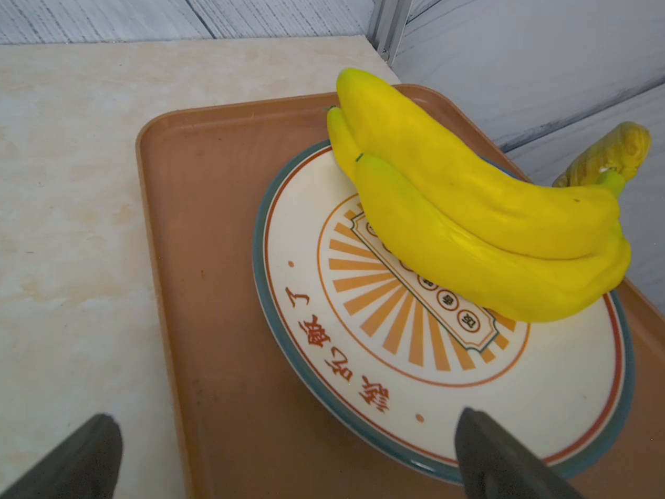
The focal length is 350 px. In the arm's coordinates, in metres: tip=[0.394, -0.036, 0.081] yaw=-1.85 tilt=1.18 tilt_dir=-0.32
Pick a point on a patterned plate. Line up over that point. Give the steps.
Patterned plate: pixel (393, 348)
Going straight down, the gripper lands at: (276, 455)
Gap right in the image ≈ 0.054 m
Gap up in the image ≈ 0.040 m
Image right, in the arm's axes = (cos(yaw), sin(yaw)) = (cos(-1.85), sin(-1.85)) = (-0.276, -0.961)
Image up, in the arm's axes = (-sin(yaw), cos(yaw)) = (0.961, -0.276)
Move = gap right × image right + gap up × image up = 0.054 × (-0.276, -0.961) + 0.040 × (0.961, -0.276) = (0.024, -0.063) m
Goal = tip + move = (0.394, -0.036) + (0.024, -0.063) = (0.418, -0.099) m
Length of the move = √(0.024² + (-0.063)²) = 0.067 m
Lined up to begin with (within 0.02 m)? 0.067 ≥ 0.02, so no
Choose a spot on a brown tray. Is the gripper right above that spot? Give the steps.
Brown tray: pixel (271, 454)
Going straight down, the gripper lands at: (276, 455)
Gap right in the image ≈ -0.002 m
Gap up in the image ≈ 0.000 m
Image right, in the arm's axes = (cos(yaw), sin(yaw)) = (cos(-1.85), sin(-1.85)) = (-0.276, -0.961)
Image up, in the arm's axes = (-sin(yaw), cos(yaw)) = (0.961, -0.276)
Move = gap right × image right + gap up × image up = -0.002 × (-0.276, -0.961) + 0.000 × (0.961, -0.276) = (0.001, 0.002) m
Goal = tip + move = (0.394, -0.036) + (0.001, 0.002) = (0.395, -0.034) m
Length of the move = √(0.001² + 0.002²) = 0.002 m
Lined up (within 0.02 m)? 0.002 < 0.02, so yes
